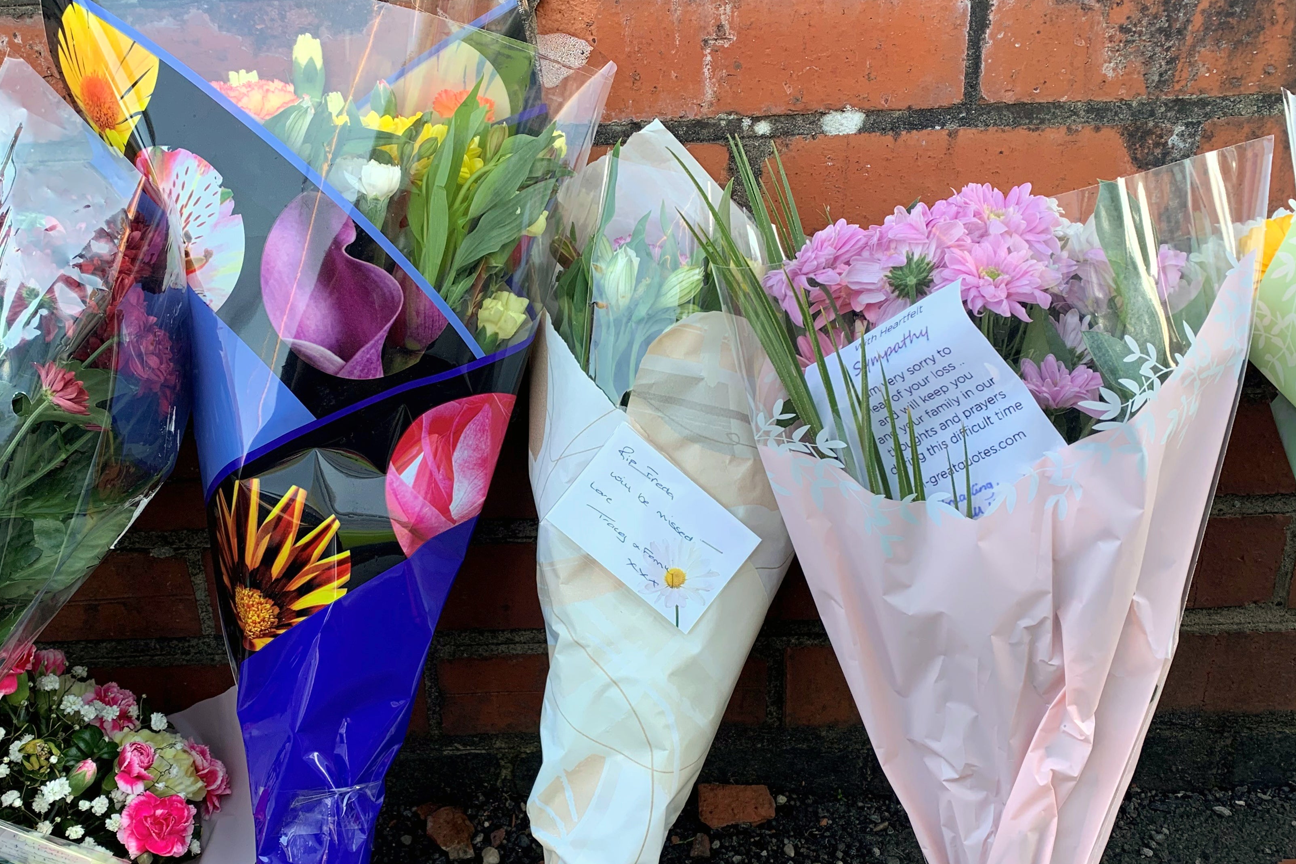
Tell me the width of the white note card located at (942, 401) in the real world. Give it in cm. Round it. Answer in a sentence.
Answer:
The physical width of the white note card located at (942, 401) comes out to 8 cm.
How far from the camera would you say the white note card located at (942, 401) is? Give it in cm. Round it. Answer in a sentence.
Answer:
The distance from the camera to the white note card located at (942, 401) comes out to 53 cm.
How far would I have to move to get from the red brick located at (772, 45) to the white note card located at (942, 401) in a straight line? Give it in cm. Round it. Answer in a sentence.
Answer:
A straight line from the red brick located at (772, 45) to the white note card located at (942, 401) would be 27 cm long.
